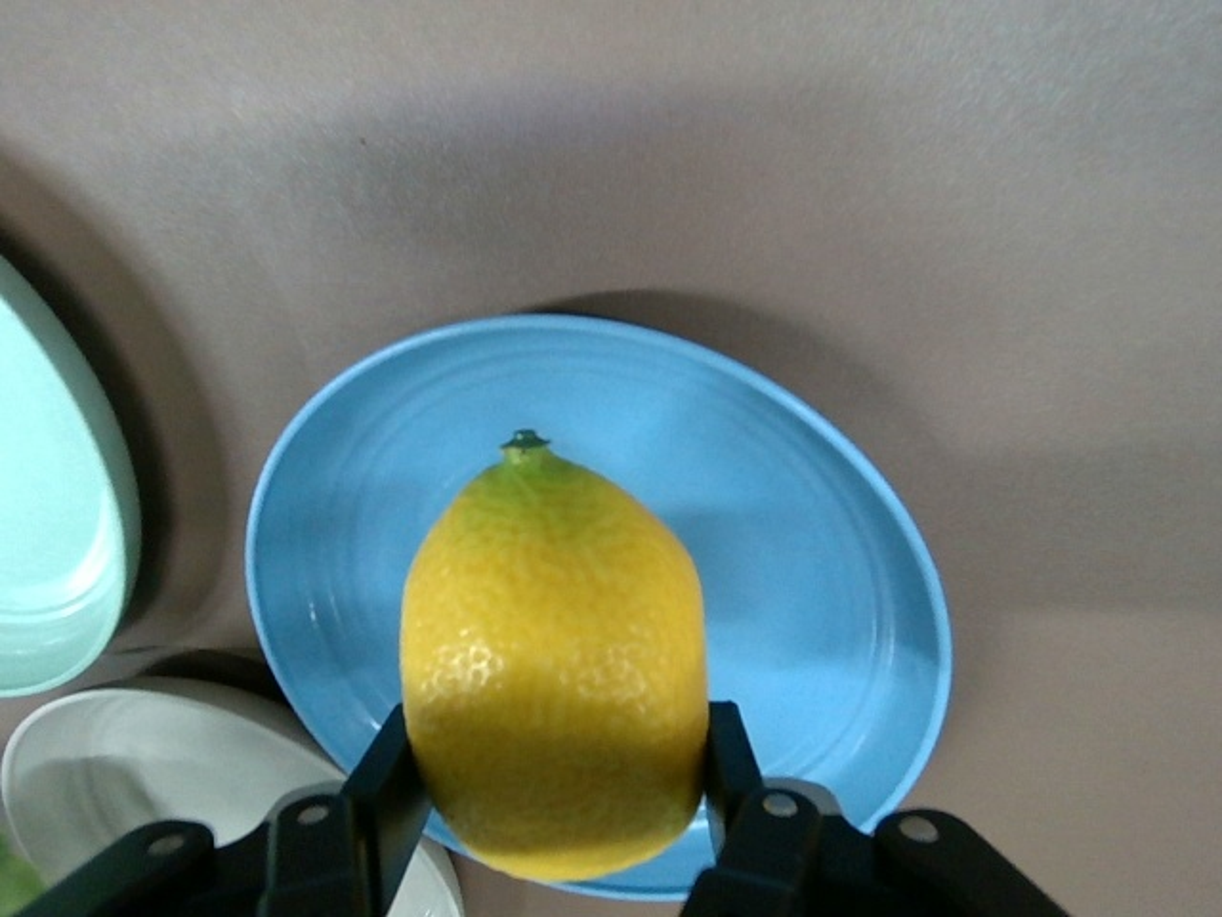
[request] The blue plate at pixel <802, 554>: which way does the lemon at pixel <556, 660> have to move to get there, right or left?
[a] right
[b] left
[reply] [a]
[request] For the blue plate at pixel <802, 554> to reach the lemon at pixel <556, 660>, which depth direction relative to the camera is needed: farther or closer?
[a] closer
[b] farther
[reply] [a]
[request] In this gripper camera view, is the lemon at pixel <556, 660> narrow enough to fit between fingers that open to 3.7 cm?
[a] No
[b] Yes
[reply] [a]
